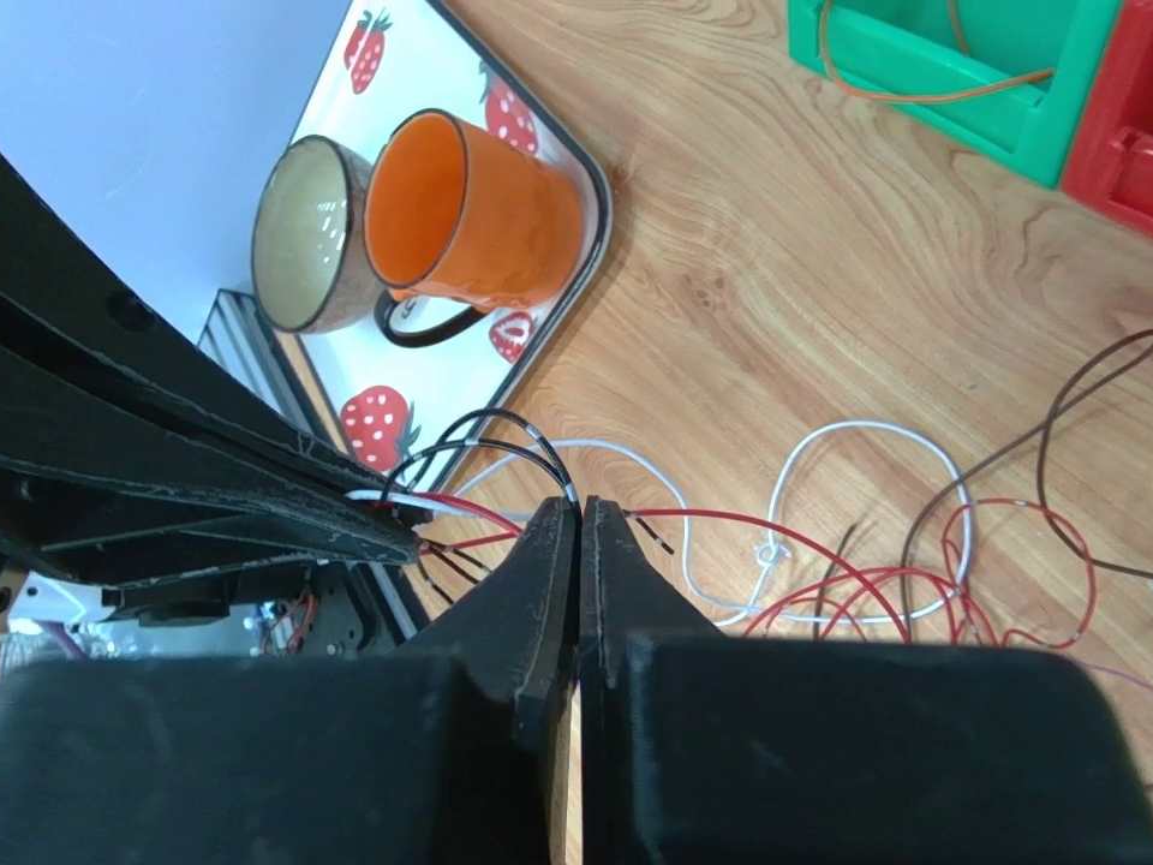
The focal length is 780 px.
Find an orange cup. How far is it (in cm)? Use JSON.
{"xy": [471, 224], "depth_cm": 36.1}
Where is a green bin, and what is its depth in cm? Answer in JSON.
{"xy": [898, 55], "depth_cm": 26.4}
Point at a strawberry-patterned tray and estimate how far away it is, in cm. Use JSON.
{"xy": [407, 64], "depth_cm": 55.0}
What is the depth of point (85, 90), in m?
0.589
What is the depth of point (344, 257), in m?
0.468
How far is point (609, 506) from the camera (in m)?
0.136
